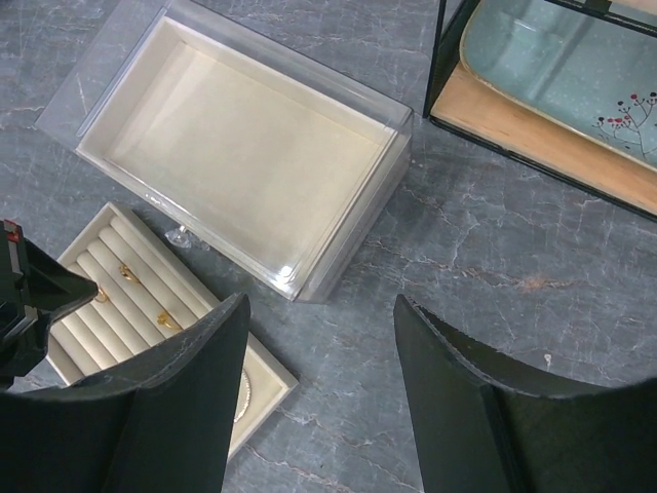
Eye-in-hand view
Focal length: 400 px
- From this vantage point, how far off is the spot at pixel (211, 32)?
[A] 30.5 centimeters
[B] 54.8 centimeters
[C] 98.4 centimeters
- [A] 30.5 centimeters
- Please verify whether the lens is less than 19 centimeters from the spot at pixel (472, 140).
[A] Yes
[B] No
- [B] No
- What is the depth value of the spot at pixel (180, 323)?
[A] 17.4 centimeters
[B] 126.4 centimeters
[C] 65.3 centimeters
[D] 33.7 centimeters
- [D] 33.7 centimeters
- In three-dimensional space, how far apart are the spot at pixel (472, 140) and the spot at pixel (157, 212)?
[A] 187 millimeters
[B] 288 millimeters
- [B] 288 millimeters
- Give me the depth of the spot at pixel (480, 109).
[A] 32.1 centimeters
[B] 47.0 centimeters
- [A] 32.1 centimeters
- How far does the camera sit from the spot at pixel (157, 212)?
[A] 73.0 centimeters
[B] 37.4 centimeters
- [B] 37.4 centimeters
